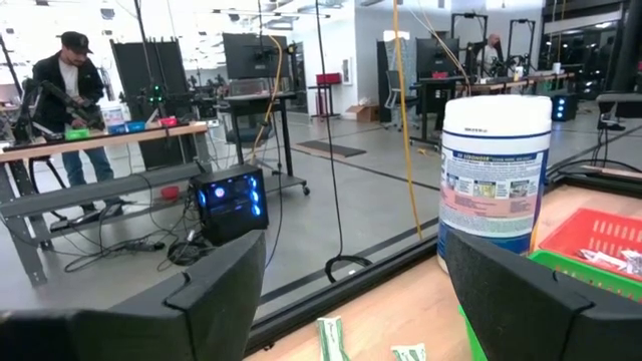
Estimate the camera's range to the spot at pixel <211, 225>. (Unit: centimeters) 199.0 cm
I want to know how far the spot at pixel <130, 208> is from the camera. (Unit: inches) 93.2 in
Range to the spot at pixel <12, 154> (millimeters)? 1359 mm
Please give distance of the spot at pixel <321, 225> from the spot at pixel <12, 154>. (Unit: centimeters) 156.7 cm
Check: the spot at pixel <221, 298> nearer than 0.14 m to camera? yes
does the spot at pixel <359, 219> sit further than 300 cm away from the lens no
